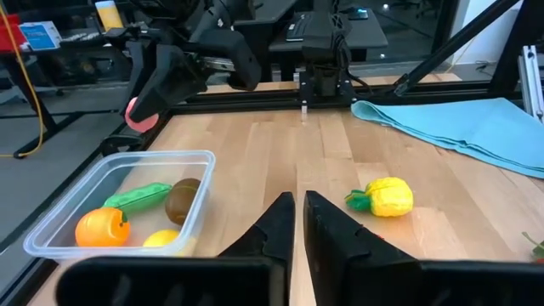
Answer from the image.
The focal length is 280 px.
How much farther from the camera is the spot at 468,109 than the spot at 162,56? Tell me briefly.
10.5 in more distance.

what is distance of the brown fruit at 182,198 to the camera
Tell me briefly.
About 13.4 in from the camera.

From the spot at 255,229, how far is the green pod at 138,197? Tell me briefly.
Best guess: 13.9 in.

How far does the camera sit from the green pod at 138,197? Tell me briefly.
Maybe 14.7 in.

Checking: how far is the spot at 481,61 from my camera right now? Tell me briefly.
Roughly 104.0 in from the viewpoint.

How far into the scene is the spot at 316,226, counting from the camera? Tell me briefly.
Depth: 3.2 in.

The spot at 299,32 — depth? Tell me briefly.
34.3 in.

